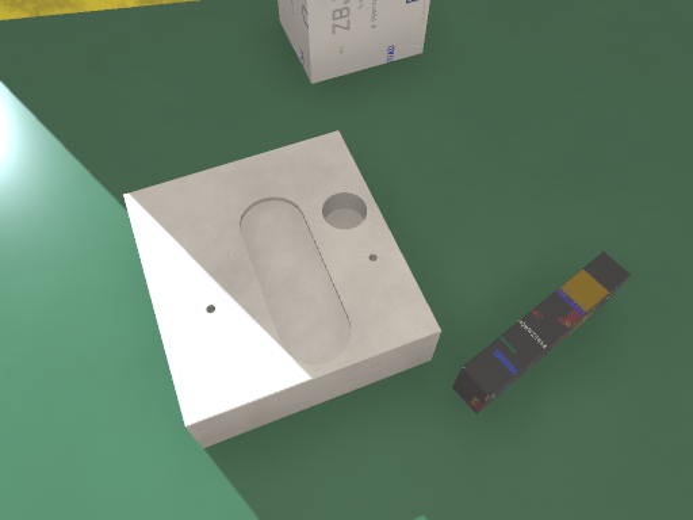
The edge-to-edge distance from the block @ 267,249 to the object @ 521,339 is 2 centimeters.
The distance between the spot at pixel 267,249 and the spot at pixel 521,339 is 14 centimeters.
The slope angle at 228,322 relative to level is 0°.
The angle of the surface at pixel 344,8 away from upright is 0°.
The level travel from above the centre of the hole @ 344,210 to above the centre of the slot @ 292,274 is 5 centimeters.
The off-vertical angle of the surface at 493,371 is 90°.
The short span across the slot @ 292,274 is 4 centimeters.
